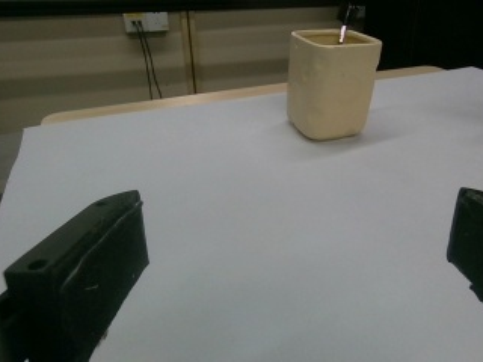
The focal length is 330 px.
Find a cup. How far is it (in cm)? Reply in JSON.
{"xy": [331, 67], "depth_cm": 33.0}
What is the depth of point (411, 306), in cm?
20.6
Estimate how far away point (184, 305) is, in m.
0.204
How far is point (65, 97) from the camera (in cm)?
134.2
